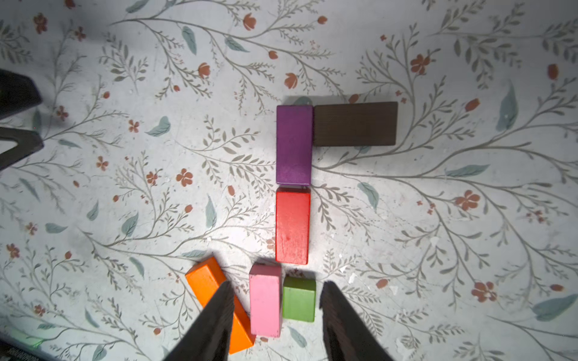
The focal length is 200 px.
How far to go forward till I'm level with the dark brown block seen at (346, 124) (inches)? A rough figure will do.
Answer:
4 inches.
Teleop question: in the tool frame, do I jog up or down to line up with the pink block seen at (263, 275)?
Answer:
Down.
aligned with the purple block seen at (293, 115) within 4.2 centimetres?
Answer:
No.
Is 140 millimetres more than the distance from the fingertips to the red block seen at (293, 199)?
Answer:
Yes.
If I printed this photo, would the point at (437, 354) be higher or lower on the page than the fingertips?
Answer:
Lower.
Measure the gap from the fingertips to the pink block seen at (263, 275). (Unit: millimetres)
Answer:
95 millimetres.
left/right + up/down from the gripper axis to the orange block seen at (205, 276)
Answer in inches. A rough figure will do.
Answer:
Left: 3 inches and down: 3 inches.
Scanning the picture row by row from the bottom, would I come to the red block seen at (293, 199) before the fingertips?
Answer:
No.
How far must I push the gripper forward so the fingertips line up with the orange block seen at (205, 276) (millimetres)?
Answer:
70 millimetres.
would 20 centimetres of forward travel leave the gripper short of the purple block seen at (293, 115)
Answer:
No.
